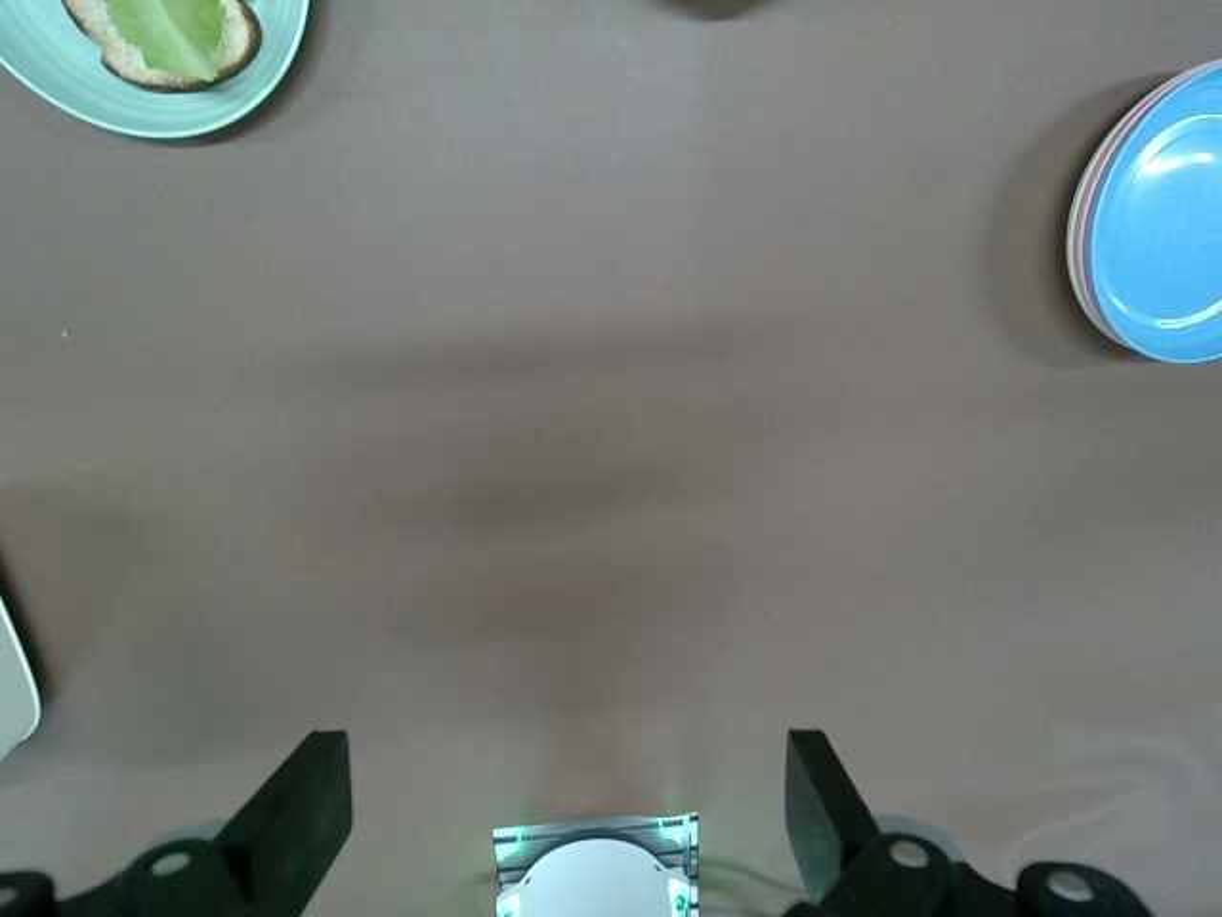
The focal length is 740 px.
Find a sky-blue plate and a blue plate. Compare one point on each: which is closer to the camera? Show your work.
Sky-blue plate: pixel (48, 52), depth ≈ 42.6 cm
Blue plate: pixel (1156, 220), depth ≈ 52.8 cm
Comparison: 42.6 < 52.8
Closer: sky-blue plate
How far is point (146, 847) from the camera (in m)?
0.658
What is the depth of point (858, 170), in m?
0.508
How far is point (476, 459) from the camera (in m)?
0.556
